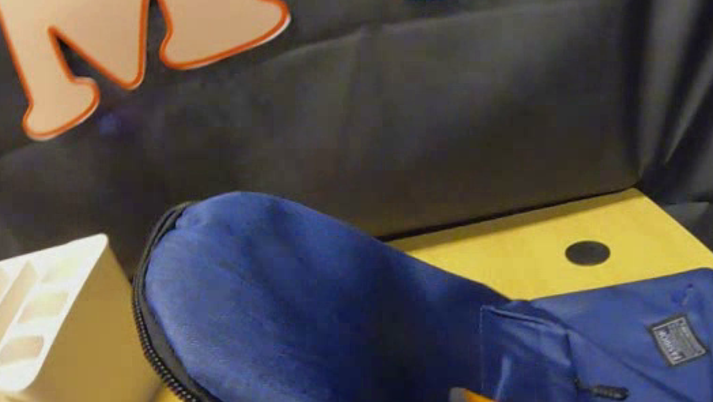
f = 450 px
Operator: The white bookshelf at pixel (x=56, y=353) — depth? Use centimetres.
Robot: ~29.3cm.
Operator: The surface at (x=637, y=380) — depth? Use centimetres.
Robot: ~20.2cm.
Operator: The surface at (x=540, y=184) — depth? Use centimetres.
Robot: ~51.1cm.
Operator: The surface at (x=168, y=293) — depth? Use centimetres.
Robot: ~11.6cm.
Operator: The surface at (x=506, y=183) — depth? Use centimetres.
Robot: ~50.6cm.
Operator: The surface at (x=661, y=36) — depth? Use centimetres.
Robot: ~39.1cm.
Operator: What's the camera depth reading for the surface at (x=27, y=198)? Use centimetres.
Robot: ~48.2cm.
